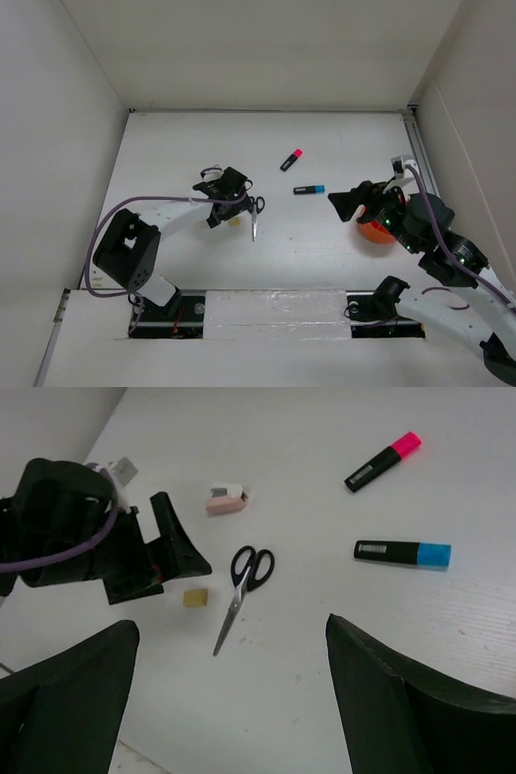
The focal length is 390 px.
Measure how much further back the spot at (191, 420) is relative to the pink-white eraser at (226, 500).
1: 3.8 cm
2: 15.2 cm
3: 7.6 cm
4: 30.3 cm
Answer: 2: 15.2 cm
distance from camera to the spot at (238, 639)?
1: 104.4 cm
2: 50.5 cm
Answer: 2: 50.5 cm
how far is the pink-white eraser at (226, 500) from the spot at (238, 639) in real life
1: 10.9 cm
2: 40.3 cm
3: 21.0 cm
Answer: 3: 21.0 cm
Which is closest to the camera between the spot at (210, 547) and the spot at (221, 662)?
1: the spot at (221, 662)
2: the spot at (210, 547)
Answer: 1: the spot at (221, 662)
For this photo, is the spot at (261, 561) or the spot at (7, 405) closer to the camera?
1: the spot at (7, 405)
2: the spot at (261, 561)
Answer: 2: the spot at (261, 561)
Could you tell me how far apart the spot at (261, 768) and the spot at (191, 420) really are?
1: 60.5 cm
2: 255.3 cm
3: 124.3 cm
Answer: 1: 60.5 cm
